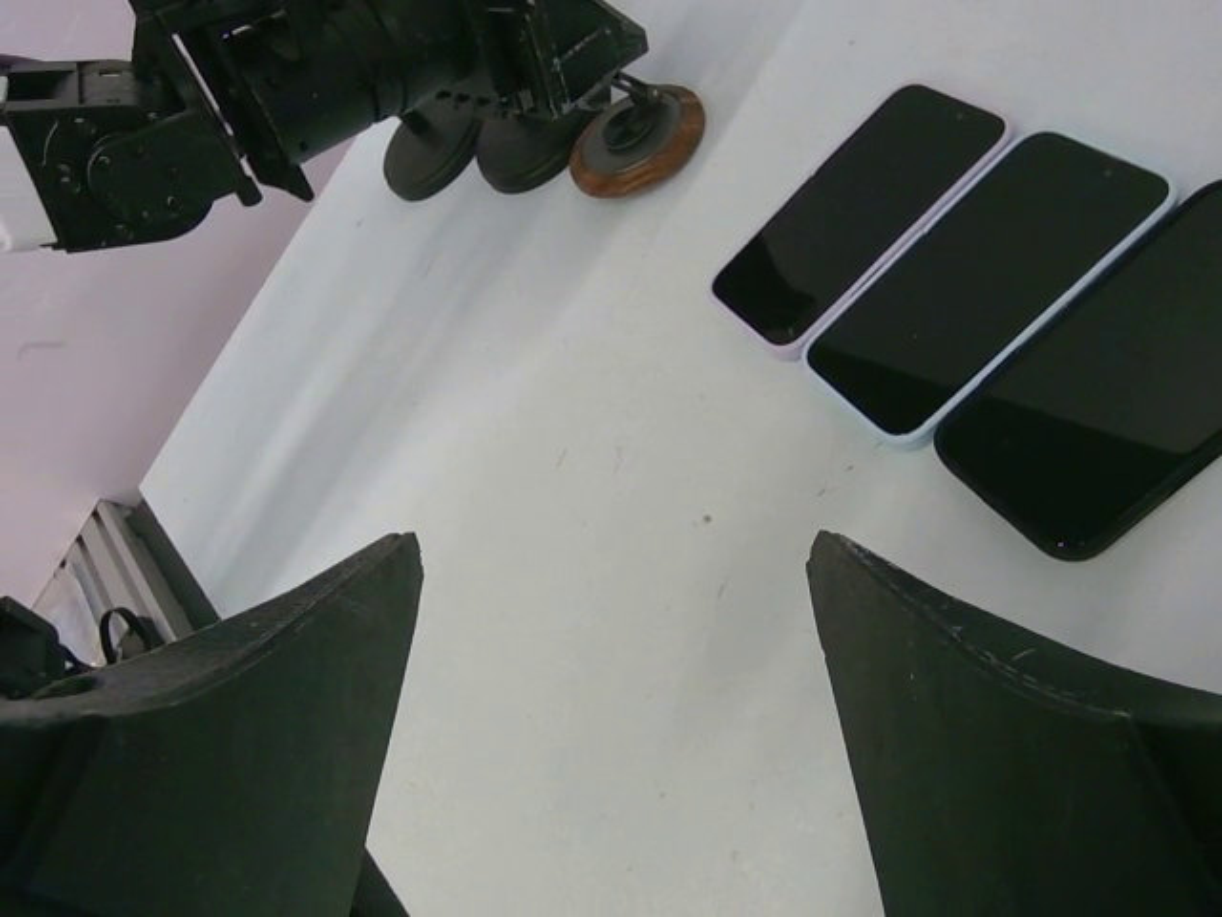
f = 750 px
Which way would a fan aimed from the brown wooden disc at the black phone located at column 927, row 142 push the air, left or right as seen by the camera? right
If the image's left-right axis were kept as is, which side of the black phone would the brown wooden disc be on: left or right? left
